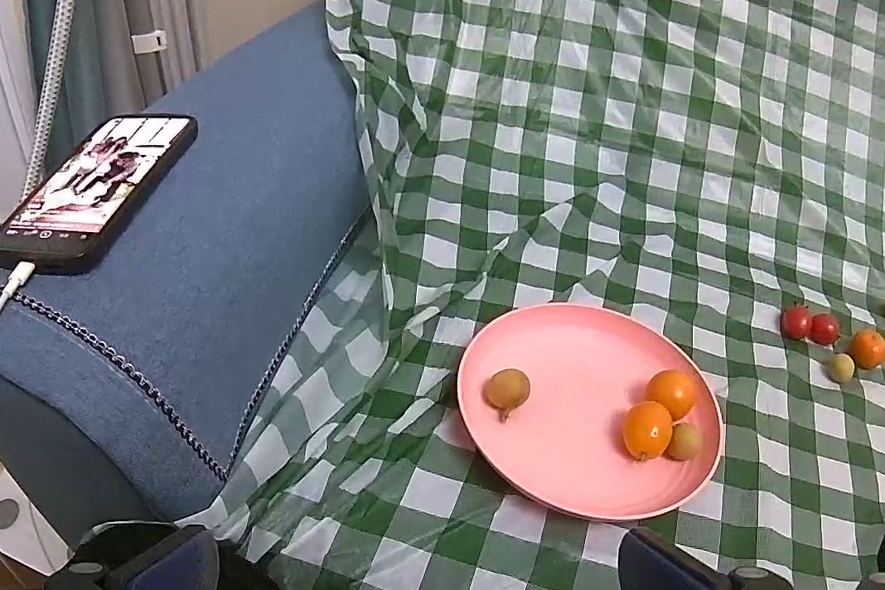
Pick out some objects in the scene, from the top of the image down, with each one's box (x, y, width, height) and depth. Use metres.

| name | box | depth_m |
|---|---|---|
| pink plate | [457, 302, 267, 220] | 0.471 |
| red cherry tomato | [781, 305, 30, 36] | 0.512 |
| red cherry tomato | [810, 313, 29, 33] | 0.504 |
| brown round fruit | [482, 368, 48, 53] | 0.432 |
| orange fruit | [645, 370, 54, 51] | 0.425 |
| orange fruit | [622, 401, 51, 60] | 0.401 |
| brown round fruit | [665, 423, 38, 39] | 0.405 |

